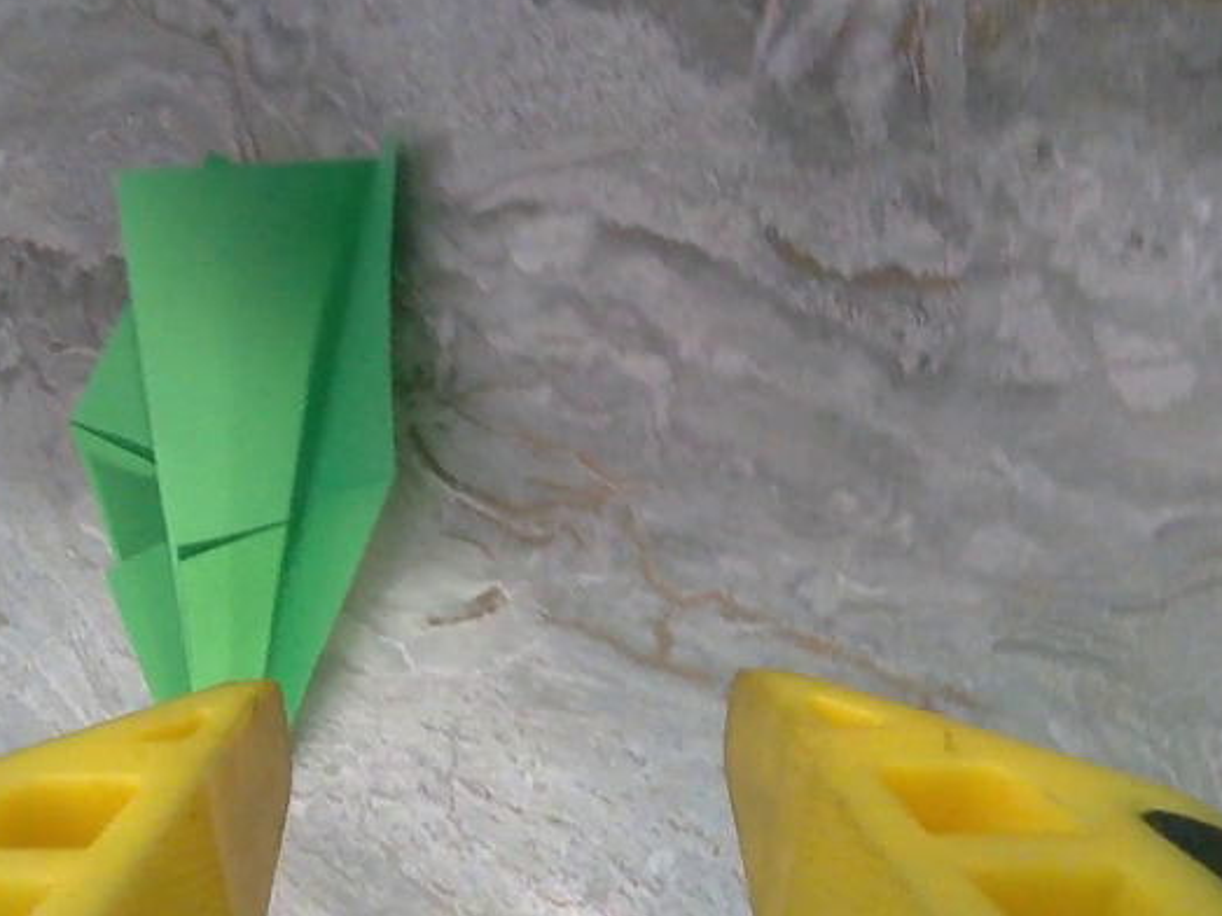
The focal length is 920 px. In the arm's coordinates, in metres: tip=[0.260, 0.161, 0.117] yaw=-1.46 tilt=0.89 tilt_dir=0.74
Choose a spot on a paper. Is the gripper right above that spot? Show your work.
Paper: at (232, 414)
Going straight down, the gripper lands at: (825, 655)
Gap right in the image ≈ -0.133 m
Gap up in the image ≈ 0.059 m
Image right, in the arm's axes = (cos(yaw), sin(yaw)) = (cos(-1.46), sin(-1.46)) = (0.111, -0.994)
Image up, in the arm's axes = (-sin(yaw), cos(yaw)) = (0.994, 0.111)
Move = gap right × image right + gap up × image up = -0.133 × (0.111, -0.994) + 0.059 × (0.994, 0.111) = (0.044, 0.139) m
Goal = tip + move = (0.260, 0.161) + (0.044, 0.139) = (0.304, 0.300) m
Distance to move = √(0.044² + 0.139²) = 0.146 m
Lined up (within 0.02 m)? 0.146 ≥ 0.02, so no
